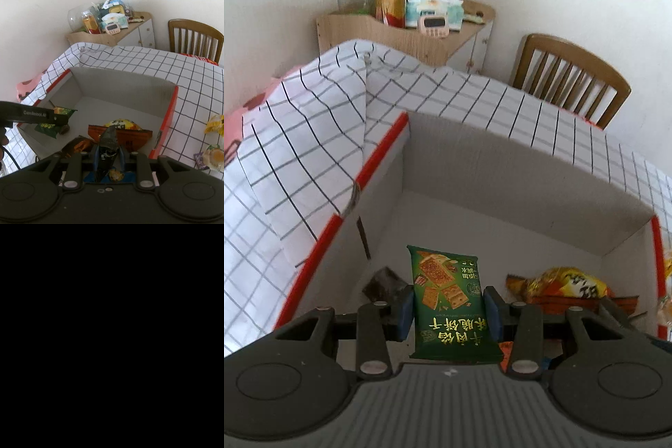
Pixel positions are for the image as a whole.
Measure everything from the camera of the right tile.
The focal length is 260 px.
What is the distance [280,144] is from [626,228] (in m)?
0.443

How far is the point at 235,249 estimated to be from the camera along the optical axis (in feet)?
0.720

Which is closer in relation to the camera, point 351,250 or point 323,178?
point 351,250

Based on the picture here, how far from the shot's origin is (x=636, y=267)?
0.216 metres

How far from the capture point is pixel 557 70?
0.857 metres

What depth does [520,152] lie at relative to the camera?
0.220 meters

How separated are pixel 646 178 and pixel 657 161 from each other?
0.901 metres

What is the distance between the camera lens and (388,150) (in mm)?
196

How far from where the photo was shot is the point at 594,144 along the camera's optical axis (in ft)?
1.376

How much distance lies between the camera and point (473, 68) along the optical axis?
0.796m

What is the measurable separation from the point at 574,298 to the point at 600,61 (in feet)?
3.177

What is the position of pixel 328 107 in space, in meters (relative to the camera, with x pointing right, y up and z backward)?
(-0.178, 0.173, -0.326)

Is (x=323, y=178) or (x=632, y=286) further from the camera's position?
(x=323, y=178)

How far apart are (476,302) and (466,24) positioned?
79.9cm

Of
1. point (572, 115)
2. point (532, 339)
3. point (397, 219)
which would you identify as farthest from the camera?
point (572, 115)

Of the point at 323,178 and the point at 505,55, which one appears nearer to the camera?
the point at 323,178

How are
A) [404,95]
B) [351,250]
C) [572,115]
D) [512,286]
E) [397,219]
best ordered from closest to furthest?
[351,250] < [512,286] < [397,219] < [404,95] < [572,115]

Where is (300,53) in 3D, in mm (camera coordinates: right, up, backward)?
(-350, 407, -437)

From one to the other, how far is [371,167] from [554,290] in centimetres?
17.4

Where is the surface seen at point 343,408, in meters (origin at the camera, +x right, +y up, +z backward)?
(-0.023, -0.040, -0.042)

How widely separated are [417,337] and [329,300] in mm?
87

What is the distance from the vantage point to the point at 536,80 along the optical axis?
92.1 centimetres

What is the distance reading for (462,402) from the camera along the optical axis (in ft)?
0.155
